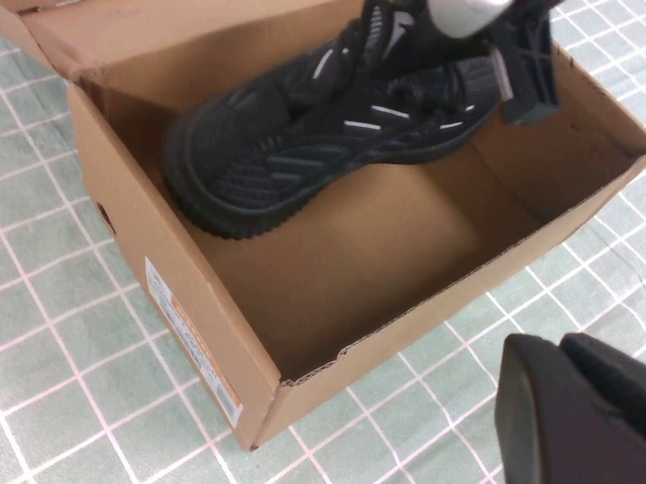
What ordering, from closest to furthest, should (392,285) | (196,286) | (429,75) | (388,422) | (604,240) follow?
(196,286) → (429,75) → (388,422) → (392,285) → (604,240)

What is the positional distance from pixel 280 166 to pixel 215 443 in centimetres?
17.3

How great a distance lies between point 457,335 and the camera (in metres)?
0.437

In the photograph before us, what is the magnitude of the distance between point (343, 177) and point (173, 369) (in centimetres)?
20.0

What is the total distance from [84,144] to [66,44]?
5.6cm

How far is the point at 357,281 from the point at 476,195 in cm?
13.6

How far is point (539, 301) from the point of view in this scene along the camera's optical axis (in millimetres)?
463

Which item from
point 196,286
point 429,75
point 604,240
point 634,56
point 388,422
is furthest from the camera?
point 634,56

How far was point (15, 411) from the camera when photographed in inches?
14.27

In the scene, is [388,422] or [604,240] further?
[604,240]

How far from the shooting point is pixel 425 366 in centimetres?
42.1

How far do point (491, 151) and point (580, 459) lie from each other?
0.469 meters

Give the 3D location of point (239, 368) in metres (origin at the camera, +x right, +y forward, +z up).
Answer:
(-0.039, 0.297, -0.057)

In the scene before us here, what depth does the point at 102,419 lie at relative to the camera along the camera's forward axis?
36.9 centimetres

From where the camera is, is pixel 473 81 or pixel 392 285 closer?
pixel 473 81

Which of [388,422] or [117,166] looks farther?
[388,422]

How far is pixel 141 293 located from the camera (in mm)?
413

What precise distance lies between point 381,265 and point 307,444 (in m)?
0.142

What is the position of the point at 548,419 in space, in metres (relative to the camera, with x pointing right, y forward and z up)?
(0.030, 0.080, -0.022)

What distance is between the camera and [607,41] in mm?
634

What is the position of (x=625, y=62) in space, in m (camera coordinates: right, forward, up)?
(0.310, 0.622, 0.192)

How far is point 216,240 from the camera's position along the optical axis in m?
0.438

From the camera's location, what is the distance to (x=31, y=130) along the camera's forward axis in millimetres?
461
